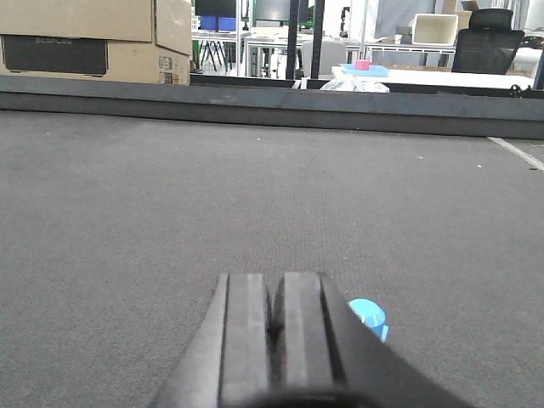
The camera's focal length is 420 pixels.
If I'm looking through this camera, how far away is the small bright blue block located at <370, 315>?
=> About 279 mm
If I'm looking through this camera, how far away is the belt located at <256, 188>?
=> About 602 mm
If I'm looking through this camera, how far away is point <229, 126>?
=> About 924 mm
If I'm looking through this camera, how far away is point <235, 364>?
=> About 78 mm
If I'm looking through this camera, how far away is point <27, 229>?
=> About 469 mm
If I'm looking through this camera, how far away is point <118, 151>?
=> About 733 mm
